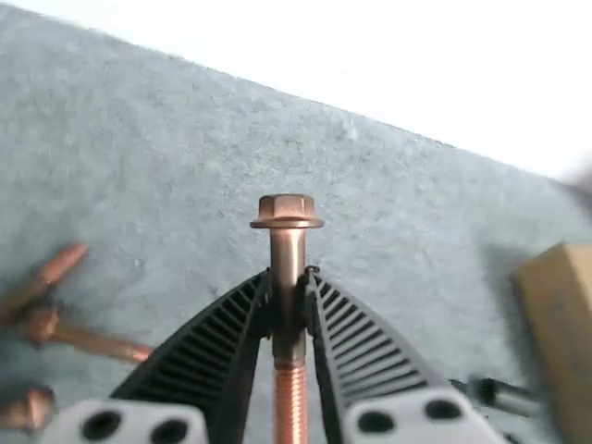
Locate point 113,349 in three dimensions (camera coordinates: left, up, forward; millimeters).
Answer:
(87, -60, 198)

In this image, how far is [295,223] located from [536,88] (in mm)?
391

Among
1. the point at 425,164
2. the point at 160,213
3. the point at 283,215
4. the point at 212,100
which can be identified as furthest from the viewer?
the point at 425,164

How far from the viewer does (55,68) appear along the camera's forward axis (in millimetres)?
293

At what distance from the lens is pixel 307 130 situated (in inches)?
14.73

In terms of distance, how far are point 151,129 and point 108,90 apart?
0.146ft

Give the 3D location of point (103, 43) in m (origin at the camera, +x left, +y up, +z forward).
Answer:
(0.152, 0.140, 0.329)

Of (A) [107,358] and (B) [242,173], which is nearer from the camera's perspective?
(A) [107,358]

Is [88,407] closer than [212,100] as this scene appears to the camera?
Yes

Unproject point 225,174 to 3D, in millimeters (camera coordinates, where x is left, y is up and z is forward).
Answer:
(51, 34, 302)

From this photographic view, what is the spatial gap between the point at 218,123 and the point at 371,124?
0.164 metres

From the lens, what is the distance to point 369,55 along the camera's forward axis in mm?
363

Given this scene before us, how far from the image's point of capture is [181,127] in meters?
0.311

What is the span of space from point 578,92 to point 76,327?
467 mm

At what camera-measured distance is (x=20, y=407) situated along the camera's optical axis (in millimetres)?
163

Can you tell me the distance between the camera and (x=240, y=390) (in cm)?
9.3

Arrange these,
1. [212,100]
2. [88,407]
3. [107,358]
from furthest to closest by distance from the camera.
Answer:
[212,100] → [107,358] → [88,407]

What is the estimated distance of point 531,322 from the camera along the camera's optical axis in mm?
331

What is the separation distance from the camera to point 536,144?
458 millimetres

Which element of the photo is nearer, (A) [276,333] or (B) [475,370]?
(A) [276,333]

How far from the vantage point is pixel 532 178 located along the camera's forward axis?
1.639ft

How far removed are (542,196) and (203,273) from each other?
436 mm

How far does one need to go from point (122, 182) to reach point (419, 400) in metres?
0.235
